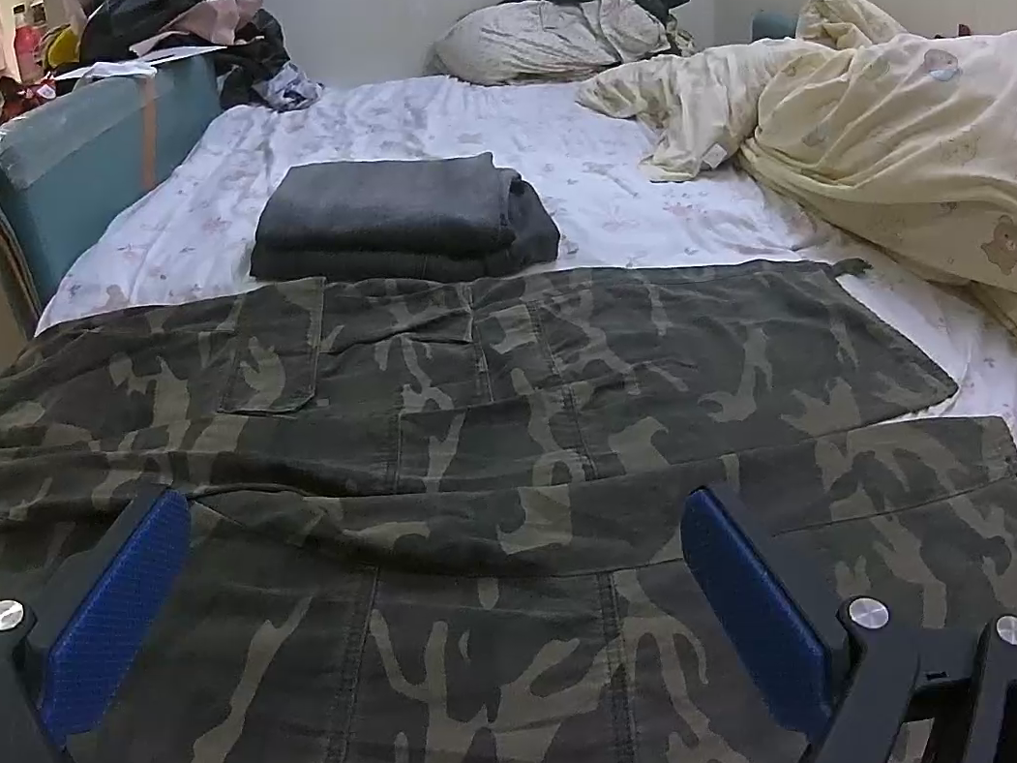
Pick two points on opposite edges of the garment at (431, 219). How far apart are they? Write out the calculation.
Real span ≈ 31.0 cm
Edge pixels: (256, 229), (547, 213)
Span in pixels = √((547 - 256)² + (229 - 213)²) = 291 px
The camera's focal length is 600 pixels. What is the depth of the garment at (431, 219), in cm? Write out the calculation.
Depth = focal length × real span / span in pixels = 600 × 31.0 / 291 = 63.9 cm
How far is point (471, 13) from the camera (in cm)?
156.5
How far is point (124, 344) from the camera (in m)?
0.512
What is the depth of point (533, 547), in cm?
32.8
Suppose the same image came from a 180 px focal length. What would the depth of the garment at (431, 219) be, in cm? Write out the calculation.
Depth = focal length × real span / span in pixels = 180 × 31.0 / 291 = 19.2 cm
